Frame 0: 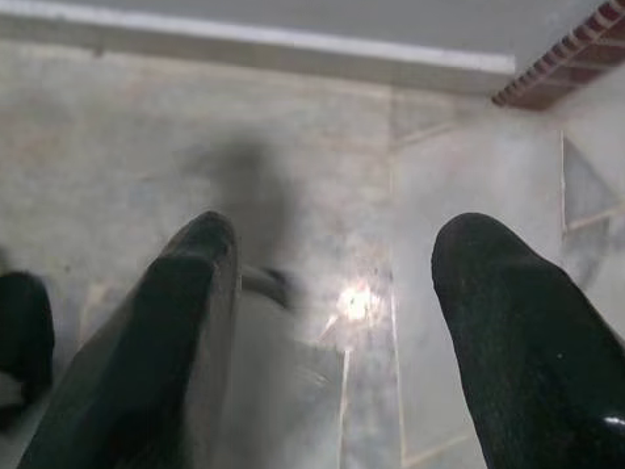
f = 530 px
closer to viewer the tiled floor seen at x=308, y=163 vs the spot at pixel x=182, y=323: spot at pixel x=182, y=323
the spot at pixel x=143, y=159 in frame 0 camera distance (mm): 658
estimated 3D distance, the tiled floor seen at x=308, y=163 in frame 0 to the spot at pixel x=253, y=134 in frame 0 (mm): 77
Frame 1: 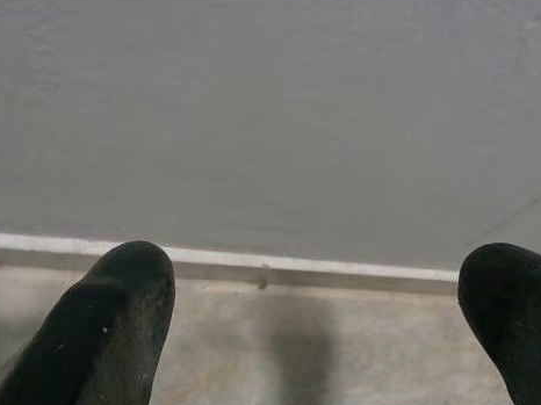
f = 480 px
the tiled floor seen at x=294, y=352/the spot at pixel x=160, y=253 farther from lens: tiled floor seen at x=294, y=352
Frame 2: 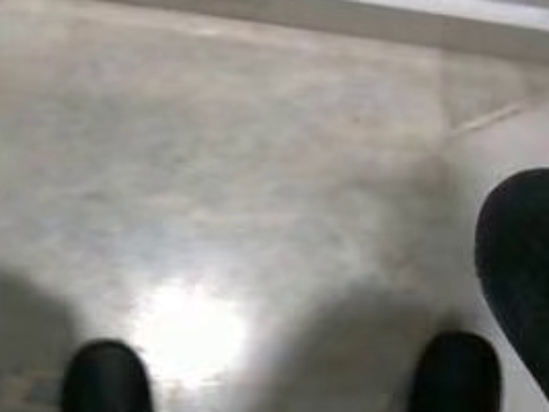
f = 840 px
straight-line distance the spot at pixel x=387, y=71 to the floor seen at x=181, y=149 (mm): 189
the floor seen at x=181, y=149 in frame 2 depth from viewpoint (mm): 665
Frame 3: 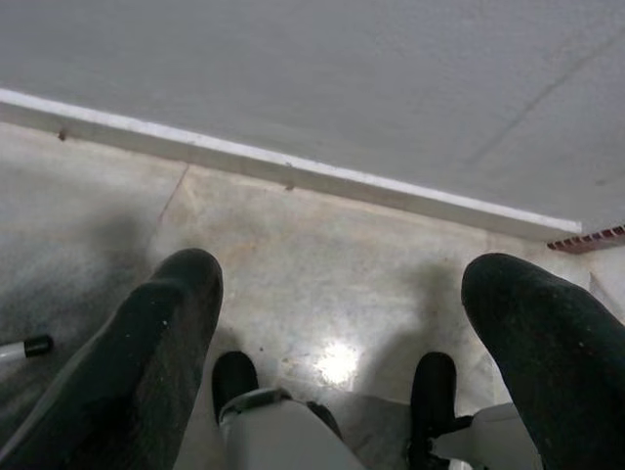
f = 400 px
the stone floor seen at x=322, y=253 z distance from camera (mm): 688
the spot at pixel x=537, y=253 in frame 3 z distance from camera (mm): 750
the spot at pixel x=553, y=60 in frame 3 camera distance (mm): 331
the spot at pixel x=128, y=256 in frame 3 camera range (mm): 644
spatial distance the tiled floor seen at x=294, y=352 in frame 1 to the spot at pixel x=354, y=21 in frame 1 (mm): 547
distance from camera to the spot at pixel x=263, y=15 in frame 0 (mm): 538
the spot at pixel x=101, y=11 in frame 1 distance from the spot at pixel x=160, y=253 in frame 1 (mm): 186
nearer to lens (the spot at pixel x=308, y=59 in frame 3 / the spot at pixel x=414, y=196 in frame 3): spot at pixel x=308, y=59 in frame 3
